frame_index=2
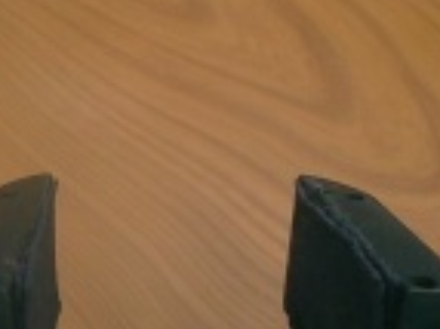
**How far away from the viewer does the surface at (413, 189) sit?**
7.8 in

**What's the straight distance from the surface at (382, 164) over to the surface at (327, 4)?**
2.6 in

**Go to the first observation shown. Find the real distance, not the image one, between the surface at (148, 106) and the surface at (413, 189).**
3.1 in

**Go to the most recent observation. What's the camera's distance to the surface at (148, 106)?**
7.9 in

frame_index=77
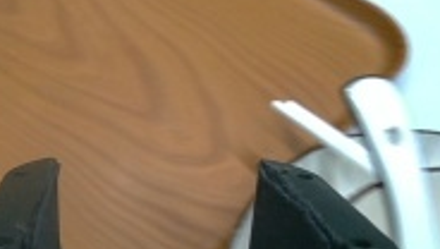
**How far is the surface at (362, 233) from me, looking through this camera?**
3.2 in

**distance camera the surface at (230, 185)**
9.4 in

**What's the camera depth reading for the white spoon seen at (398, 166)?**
6.5 in

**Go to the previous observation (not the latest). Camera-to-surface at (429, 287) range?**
3.1 in

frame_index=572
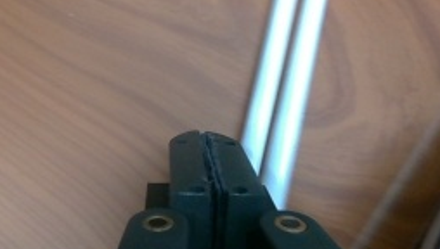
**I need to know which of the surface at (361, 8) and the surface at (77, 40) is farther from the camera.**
the surface at (361, 8)

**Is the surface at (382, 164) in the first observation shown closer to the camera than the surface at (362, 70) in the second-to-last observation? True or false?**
true

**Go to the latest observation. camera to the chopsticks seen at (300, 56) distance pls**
4.9 in

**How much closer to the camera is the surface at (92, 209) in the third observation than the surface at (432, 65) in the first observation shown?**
4.8 in

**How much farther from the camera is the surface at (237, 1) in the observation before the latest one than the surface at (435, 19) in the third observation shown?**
7.0 in

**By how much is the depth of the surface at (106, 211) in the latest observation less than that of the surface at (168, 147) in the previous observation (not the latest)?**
5.5 in

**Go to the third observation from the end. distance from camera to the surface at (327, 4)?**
9.3 in

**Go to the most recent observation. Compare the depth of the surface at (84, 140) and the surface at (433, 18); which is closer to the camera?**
the surface at (84, 140)

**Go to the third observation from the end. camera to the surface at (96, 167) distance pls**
7.3 in

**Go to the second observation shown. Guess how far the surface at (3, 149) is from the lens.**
8.9 in

